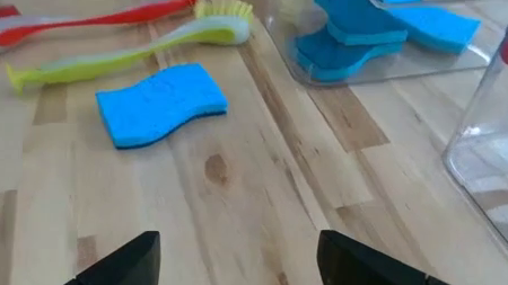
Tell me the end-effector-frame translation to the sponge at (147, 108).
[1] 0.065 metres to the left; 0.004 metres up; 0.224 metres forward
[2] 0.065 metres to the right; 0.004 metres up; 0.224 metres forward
1
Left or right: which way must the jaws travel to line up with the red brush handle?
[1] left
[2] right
1
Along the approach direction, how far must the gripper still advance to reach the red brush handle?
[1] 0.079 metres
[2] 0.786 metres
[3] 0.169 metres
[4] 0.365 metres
4
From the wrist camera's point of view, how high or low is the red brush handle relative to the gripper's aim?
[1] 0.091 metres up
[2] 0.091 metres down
1
